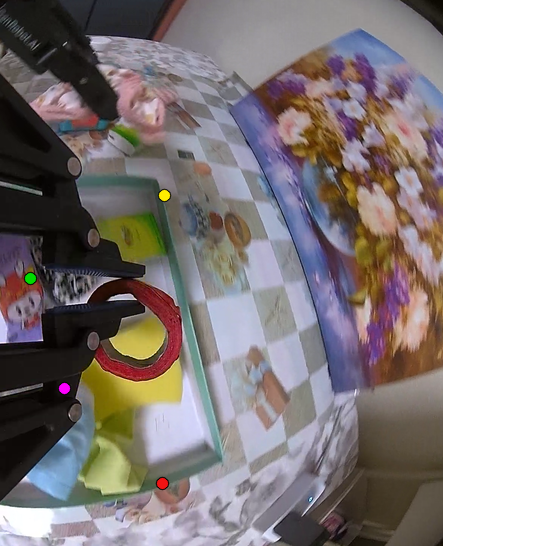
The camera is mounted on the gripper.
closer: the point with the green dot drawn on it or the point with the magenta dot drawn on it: The point with the magenta dot drawn on it.
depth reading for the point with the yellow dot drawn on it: 26.5 cm.
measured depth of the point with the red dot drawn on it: 13.3 cm.
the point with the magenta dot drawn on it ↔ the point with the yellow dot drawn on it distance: 24.5 cm.
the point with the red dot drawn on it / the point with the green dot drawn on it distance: 20.1 cm.
